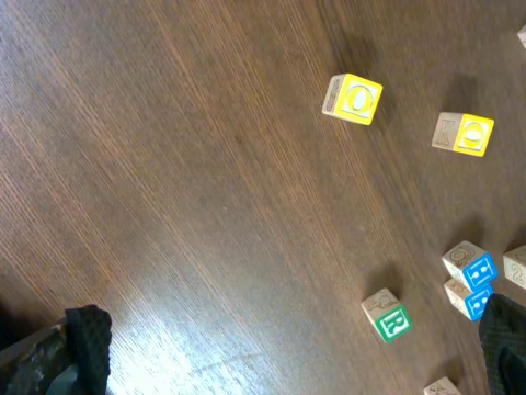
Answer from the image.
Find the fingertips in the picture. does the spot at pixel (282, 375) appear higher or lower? Lower
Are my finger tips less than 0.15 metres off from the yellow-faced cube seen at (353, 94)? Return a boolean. False
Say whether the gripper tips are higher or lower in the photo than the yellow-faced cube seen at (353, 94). Lower
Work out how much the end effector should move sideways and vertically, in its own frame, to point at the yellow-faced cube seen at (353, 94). Right 0.050 metres; up 0.026 metres
